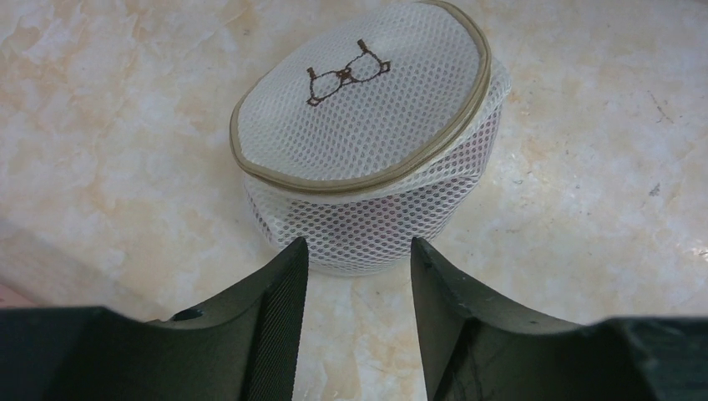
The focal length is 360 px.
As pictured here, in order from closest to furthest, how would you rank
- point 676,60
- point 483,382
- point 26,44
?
point 483,382
point 676,60
point 26,44

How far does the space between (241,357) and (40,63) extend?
39.0cm

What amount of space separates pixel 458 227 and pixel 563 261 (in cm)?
8.4

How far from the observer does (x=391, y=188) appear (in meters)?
0.183

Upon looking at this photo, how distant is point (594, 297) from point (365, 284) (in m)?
0.173

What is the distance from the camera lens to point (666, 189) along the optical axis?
0.280m

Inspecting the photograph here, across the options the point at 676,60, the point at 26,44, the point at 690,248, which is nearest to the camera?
the point at 690,248

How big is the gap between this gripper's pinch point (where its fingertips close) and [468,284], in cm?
6.0

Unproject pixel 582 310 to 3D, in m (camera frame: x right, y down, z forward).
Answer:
(0.167, 0.082, 0.268)

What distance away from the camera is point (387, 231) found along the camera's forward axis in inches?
8.56

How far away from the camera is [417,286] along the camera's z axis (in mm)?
130

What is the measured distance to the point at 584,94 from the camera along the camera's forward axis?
0.294 meters

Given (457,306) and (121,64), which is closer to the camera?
(457,306)

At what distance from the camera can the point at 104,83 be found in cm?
31.0

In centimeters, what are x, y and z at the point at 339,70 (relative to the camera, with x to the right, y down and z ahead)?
(-1.3, -8.1, 22.6)

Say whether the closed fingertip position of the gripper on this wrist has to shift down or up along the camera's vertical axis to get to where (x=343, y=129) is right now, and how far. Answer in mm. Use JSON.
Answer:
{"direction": "up", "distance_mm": 59}

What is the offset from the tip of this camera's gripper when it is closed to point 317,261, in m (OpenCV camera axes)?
(-0.027, 0.019, 0.078)

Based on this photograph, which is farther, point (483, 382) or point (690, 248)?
point (690, 248)

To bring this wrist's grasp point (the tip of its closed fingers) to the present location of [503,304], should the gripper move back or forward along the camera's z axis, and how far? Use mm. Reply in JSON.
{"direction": "back", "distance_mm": 66}

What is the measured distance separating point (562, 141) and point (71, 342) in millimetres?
324

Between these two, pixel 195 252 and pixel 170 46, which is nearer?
pixel 195 252

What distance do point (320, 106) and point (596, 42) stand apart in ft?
0.822

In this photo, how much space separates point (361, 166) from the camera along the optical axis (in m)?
0.187

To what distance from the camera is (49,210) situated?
0.966 ft

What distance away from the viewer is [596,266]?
273mm

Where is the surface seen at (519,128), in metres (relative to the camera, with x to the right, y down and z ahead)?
(0.130, -0.059, 0.291)

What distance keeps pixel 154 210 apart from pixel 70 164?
86mm
